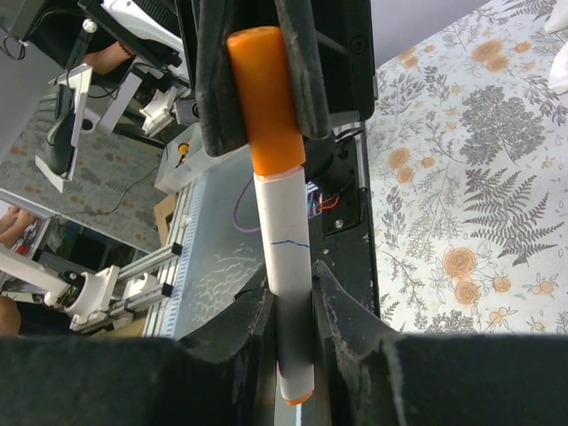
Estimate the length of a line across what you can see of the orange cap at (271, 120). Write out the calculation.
Actual size ≈ 3.1 cm
Edges: (251, 28), (282, 171)
Size in the image = √((282 - 251)² + (171 - 28)²) = 146 px
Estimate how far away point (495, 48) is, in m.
0.602
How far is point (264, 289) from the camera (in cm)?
10.7
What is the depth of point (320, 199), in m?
0.690
